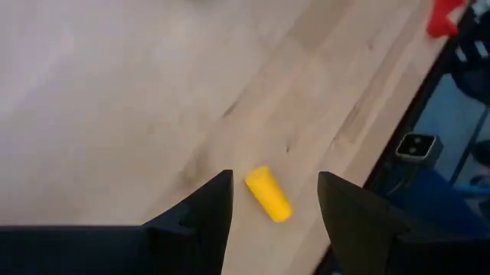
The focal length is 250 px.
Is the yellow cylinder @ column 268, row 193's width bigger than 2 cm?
Yes.
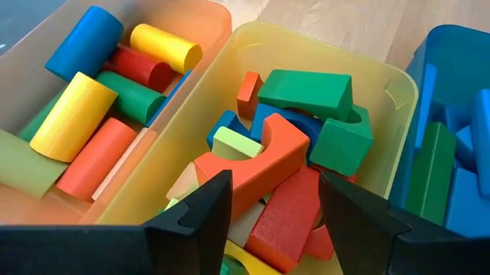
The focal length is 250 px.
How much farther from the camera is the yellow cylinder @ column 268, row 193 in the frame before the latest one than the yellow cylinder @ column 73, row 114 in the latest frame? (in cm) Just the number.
10.6
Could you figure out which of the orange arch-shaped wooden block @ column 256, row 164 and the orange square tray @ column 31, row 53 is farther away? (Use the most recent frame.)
orange square tray
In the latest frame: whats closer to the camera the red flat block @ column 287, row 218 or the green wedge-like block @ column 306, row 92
red flat block
